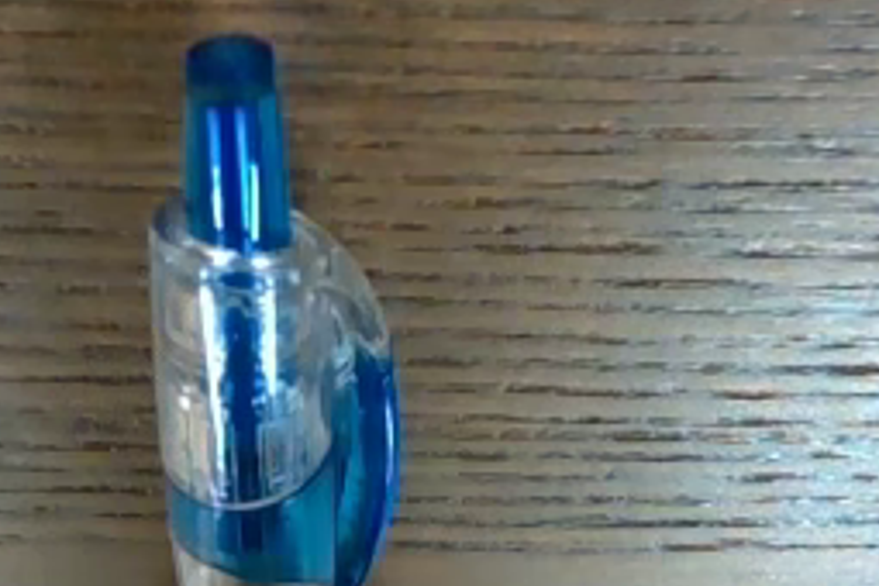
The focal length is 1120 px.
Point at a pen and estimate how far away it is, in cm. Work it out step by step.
Location: (270, 342)
Endpoints: (168, 479), (395, 466)
Apparent size = sqrt((395 - 168)^2 + (479 - 466)^2) = 227 px
Real size: about 1.6 cm
Depth = focal length * real size / apparent size = 1120 * 1.6 / 227 = 7.9 cm
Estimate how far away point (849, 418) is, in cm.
8.3
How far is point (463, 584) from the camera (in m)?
0.09
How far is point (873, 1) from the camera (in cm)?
6.6
